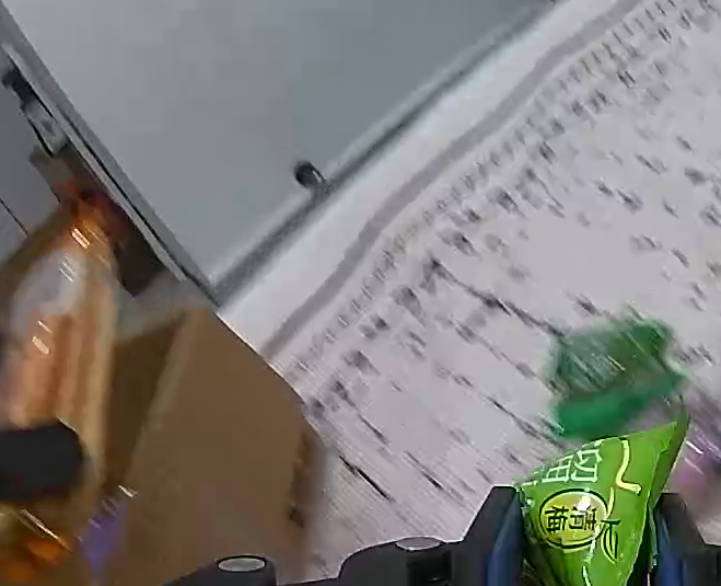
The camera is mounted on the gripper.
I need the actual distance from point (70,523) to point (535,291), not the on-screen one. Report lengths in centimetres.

23.3 cm

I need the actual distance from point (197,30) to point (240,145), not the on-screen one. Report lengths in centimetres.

21.9 cm

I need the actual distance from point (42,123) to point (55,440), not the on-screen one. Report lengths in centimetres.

154.7 cm

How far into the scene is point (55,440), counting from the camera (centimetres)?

16.3 cm

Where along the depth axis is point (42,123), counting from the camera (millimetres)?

1545 mm

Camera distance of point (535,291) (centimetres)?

35.4 cm

